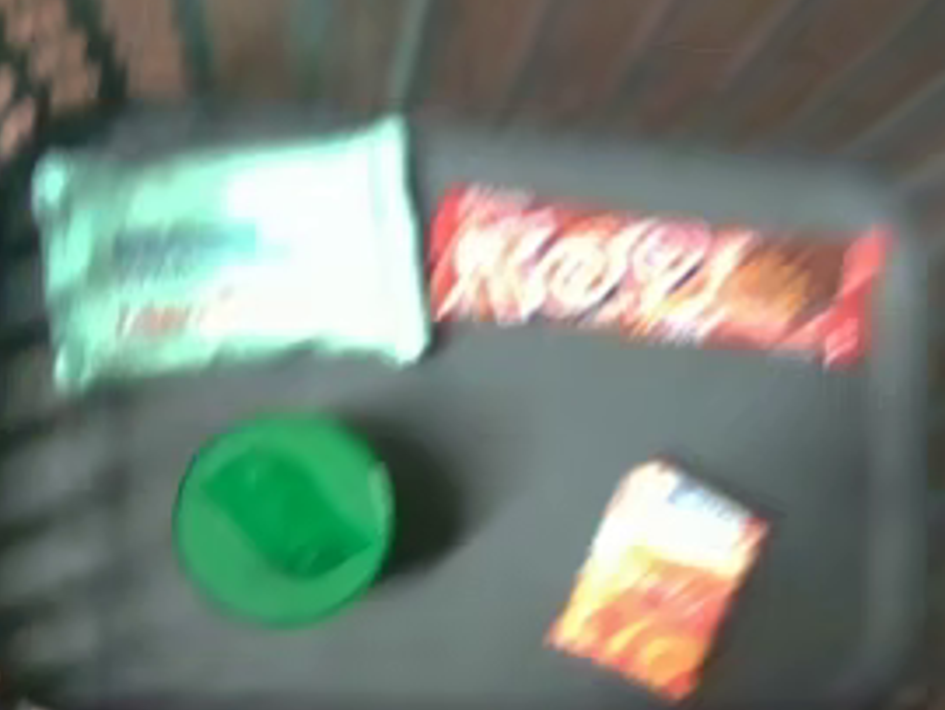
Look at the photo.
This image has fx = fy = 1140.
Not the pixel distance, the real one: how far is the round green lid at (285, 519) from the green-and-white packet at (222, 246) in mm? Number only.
115
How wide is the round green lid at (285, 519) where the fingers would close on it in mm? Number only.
64
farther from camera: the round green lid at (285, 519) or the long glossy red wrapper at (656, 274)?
long glossy red wrapper
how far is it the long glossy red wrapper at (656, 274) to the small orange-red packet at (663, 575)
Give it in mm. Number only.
113
